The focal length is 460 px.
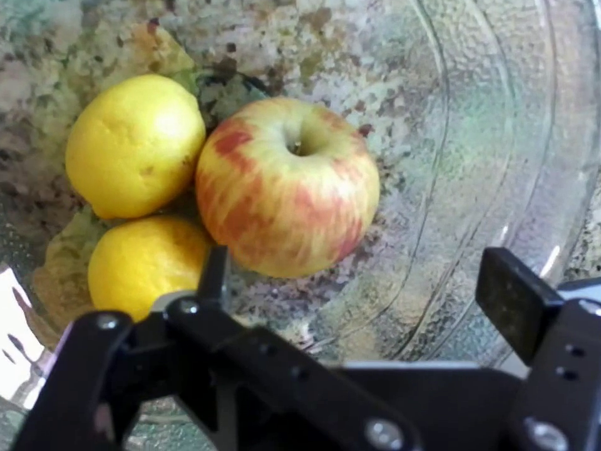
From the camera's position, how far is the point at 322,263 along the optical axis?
0.651 ft

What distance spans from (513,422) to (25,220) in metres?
0.25

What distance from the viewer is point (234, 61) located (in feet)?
0.78

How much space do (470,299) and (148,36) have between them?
0.689 feet

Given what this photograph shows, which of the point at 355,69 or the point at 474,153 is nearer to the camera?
the point at 355,69

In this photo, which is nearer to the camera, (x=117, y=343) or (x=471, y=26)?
(x=117, y=343)

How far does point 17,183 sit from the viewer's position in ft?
0.78

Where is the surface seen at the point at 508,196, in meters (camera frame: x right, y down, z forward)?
(0.110, -0.015, 0.252)

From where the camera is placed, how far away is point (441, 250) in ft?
0.89

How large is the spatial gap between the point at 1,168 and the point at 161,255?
0.11m

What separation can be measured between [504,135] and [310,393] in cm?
18.2

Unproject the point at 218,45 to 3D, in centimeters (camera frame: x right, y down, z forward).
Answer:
(-4.2, -9.2, 23.2)

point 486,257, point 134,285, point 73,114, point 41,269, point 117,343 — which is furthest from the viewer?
point 41,269

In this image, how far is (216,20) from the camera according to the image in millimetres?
228

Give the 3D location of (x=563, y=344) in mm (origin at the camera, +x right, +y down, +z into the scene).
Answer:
(54, 24, 98)

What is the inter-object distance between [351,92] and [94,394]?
21.0cm

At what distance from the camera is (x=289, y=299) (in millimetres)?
292

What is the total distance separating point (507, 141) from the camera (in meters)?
0.22

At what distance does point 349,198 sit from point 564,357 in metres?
0.10

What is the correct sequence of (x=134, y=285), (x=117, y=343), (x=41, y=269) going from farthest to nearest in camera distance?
(x=41, y=269) > (x=134, y=285) > (x=117, y=343)

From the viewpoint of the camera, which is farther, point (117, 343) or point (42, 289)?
point (42, 289)

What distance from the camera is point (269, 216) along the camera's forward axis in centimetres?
17.8

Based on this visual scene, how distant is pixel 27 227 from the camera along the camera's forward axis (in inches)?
9.59
